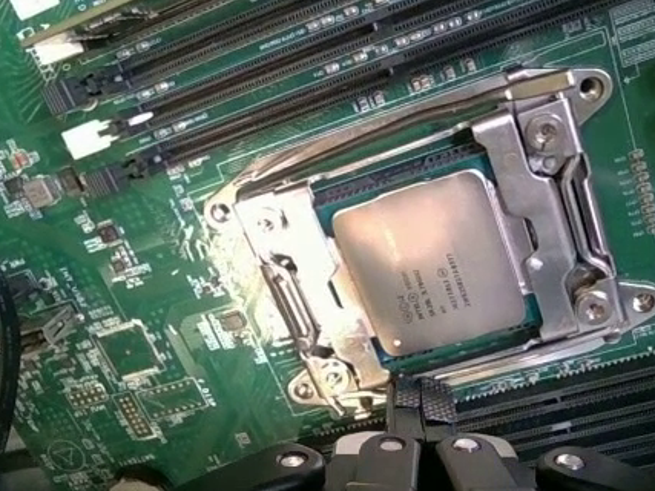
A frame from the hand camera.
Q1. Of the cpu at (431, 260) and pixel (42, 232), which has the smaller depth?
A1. The cpu at (431, 260)

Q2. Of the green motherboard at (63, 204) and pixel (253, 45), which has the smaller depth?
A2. Pixel (253, 45)

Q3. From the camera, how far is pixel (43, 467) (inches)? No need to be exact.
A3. ~8 in

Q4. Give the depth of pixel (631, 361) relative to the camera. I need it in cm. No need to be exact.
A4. ~16 cm

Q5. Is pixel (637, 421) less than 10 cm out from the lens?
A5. No

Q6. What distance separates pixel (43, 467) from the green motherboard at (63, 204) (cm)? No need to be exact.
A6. ~10 cm

